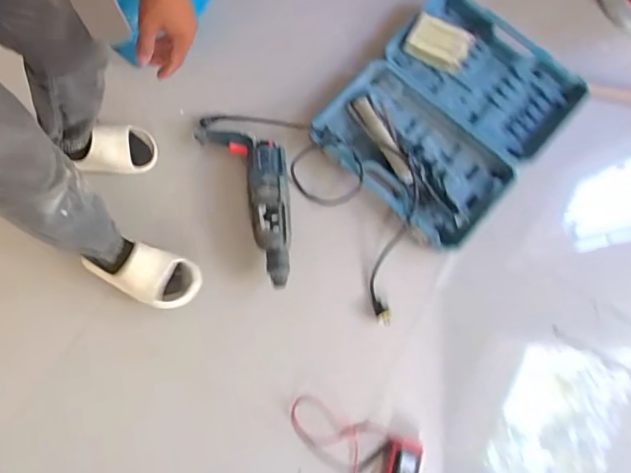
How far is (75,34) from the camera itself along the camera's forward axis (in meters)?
0.577

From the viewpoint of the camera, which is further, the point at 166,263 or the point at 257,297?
the point at 257,297

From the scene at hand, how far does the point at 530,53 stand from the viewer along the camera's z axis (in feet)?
4.119

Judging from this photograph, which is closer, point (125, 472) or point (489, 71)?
point (125, 472)

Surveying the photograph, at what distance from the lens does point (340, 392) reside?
1049mm

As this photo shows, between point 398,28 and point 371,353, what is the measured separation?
2.688ft

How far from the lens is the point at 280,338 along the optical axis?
1.078 m

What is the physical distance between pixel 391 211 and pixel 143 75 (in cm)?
66.1

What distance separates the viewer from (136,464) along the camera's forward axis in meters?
0.971

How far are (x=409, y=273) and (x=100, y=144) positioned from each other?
73.8 centimetres

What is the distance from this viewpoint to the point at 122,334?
107.3 centimetres

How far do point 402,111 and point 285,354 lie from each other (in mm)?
649

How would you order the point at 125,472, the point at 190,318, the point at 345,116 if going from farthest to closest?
the point at 345,116 > the point at 190,318 > the point at 125,472

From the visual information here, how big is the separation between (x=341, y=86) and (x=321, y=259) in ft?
1.547

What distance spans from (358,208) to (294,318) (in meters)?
0.291

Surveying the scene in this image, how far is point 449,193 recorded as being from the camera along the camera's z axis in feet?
3.788

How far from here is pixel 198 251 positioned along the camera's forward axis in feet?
3.683

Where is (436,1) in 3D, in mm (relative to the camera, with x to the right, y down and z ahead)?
(314, -617, 1298)

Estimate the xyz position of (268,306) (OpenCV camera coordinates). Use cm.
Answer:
(-10.7, 15.3, 110.6)

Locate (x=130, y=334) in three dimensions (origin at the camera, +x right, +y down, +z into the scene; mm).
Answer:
(-416, 220, 1077)

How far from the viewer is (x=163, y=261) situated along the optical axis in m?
0.980

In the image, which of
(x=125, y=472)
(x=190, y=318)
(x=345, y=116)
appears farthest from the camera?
(x=345, y=116)

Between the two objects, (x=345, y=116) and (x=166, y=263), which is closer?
(x=166, y=263)
